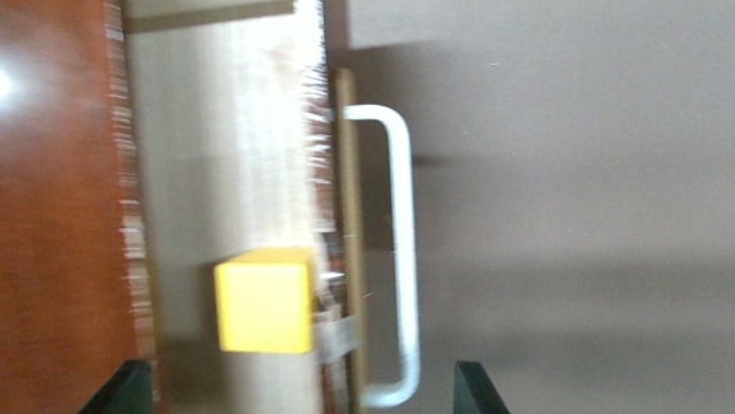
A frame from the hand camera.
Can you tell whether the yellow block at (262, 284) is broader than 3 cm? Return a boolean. true
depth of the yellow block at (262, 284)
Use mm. I'd estimate 275 mm.
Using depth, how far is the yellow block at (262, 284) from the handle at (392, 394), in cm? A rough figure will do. About 9 cm apart.
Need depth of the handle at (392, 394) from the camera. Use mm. 277 mm from the camera.
